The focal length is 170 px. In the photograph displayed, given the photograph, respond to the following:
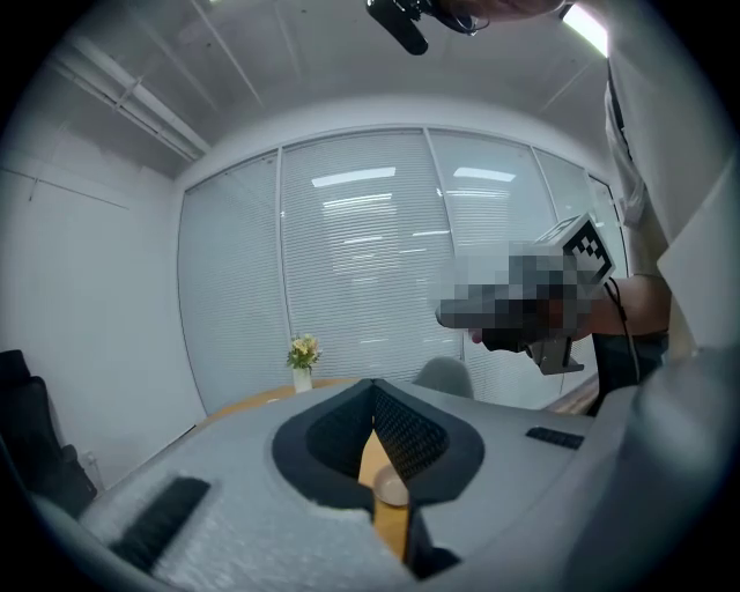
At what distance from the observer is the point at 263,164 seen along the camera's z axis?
104.7cm

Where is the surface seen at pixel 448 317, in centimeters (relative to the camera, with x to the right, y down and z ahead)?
(7.9, 2.2, 17.2)

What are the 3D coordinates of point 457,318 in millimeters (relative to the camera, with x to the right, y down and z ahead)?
(87, 23, 166)

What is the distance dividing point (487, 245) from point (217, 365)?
218.2 cm

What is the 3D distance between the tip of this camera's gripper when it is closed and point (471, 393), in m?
0.885

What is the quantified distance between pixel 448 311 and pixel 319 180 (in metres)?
1.266

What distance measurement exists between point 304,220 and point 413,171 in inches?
31.80

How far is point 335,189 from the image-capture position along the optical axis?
104.4 centimetres

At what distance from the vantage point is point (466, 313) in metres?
0.159

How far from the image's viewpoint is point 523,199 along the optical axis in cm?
102.5

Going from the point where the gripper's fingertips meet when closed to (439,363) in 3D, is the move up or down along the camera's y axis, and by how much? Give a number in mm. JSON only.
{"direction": "down", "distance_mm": 344}

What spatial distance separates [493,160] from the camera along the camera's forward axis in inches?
40.38

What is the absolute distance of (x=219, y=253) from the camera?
105.2 cm

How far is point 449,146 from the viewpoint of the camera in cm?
103.1

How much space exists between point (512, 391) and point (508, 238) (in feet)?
3.791

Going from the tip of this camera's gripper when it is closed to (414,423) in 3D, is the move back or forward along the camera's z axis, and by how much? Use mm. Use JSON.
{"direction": "back", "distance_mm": 46}

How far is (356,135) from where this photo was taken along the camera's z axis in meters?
1.040

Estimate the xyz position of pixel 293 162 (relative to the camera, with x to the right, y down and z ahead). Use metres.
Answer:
(-0.583, -0.994, 1.048)

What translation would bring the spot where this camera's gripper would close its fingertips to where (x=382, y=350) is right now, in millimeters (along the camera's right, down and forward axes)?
(57, 286, 931)

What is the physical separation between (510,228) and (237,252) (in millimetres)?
1976

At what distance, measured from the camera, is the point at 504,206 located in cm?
102.8

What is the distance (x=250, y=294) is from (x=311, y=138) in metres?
1.244
